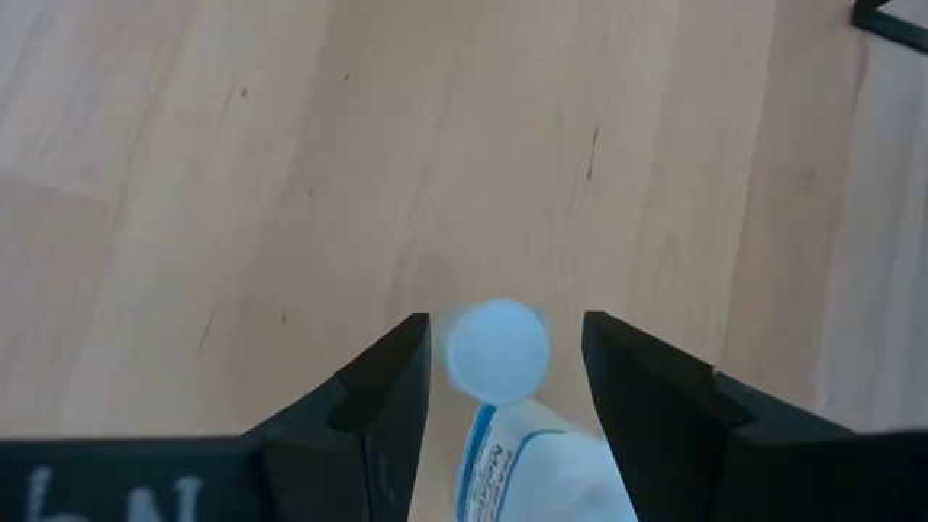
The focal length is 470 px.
Estimate the camera's range to the white cap. Answer in centimeters. No need to be exact. Number only. 11
